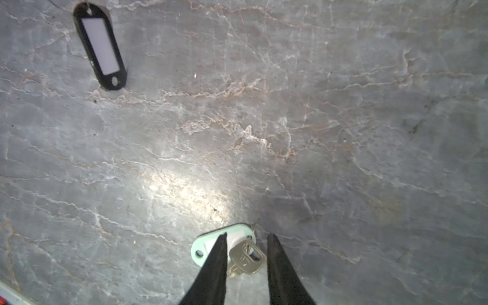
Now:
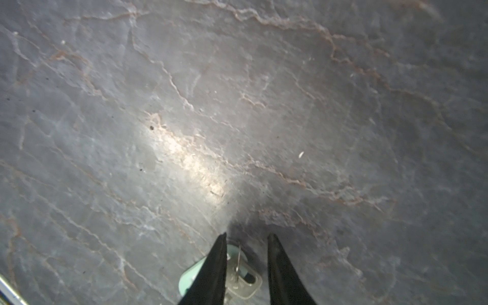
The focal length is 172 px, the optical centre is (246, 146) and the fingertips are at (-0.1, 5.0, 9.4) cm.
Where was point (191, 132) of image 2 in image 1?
[121, 92]
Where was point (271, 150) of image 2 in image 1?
[176, 80]
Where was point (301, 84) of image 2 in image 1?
[179, 31]
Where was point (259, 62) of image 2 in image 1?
[151, 29]
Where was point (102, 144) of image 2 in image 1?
[64, 128]
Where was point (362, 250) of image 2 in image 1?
[259, 123]
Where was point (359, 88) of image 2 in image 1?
[214, 18]
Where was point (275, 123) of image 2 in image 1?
[172, 61]
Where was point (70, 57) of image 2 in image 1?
[32, 77]
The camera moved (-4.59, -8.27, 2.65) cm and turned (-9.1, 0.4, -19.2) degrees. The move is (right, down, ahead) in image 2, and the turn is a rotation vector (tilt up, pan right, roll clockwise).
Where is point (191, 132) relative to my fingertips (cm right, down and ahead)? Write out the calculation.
Same point in image 1: (121, 92)
Lens distortion: small
With the camera's turn undone = (121, 92) rotated by (9.1, -0.4, 19.2) degrees = (140, 17)
Shift in y = 17 − 132 = -115 px
Pixels from centre = 17 − 146 = -129 px
Depth = (focal length × move down − pixels from centre × move ahead) / shift = (172 × (-8.27) − (-129) × 2.65) / (-115) = (-1422.44 − (-341.85)) / (-115) = -1080.59 / (-115) = 9.4 cm
Right of the camera = (x − centre x) × depth / focal length = (191 − 246) × 9.4 / 172 = -3.0 cm
Down from the camera = (y − centre y) × depth / focal length = (132 − 146) × 9.4 / 172 = -0.8 cm
Offset = (right, down, depth) − fingertips = (-3.0, -0.8, 9.4) − (-0.1, 5.0, 9.4) = (-2.9, -5.8, 0.0) cm
Between the fingers? no
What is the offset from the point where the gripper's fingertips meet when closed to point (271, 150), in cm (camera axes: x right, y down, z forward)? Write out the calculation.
Same point in image 1: (176, 80)
Lens distortion: small
With the camera's turn undone = (176, 80) rotated by (9.1, -0.4, 19.2) degrees = (201, 24)
Shift in y = 24 − 150 = -126 px
Pixels from centre = 24 − 146 = -122 px
Depth = (focal length × move down − pixels from centre × move ahead) / shift = (172 × (-8.27) − (-122) × 2.65) / (-126) = (-1422.44 − (-323.3)) / (-126) = -1099.14 / (-126) = 8.7 cm
Right of the camera = (x − centre x) × depth / focal length = (271 − 246) × 8.7 / 172 = 1.3 cm
Down from the camera = (y − centre y) × depth / focal length = (150 − 146) × 8.7 / 172 = 0.2 cm
Offset = (right, down, depth) − fingertips = (1.3, 0.2, 8.7) − (-0.1, 5.0, 9.4) = (1.4, -4.8, -0.7) cm
Between the fingers? no
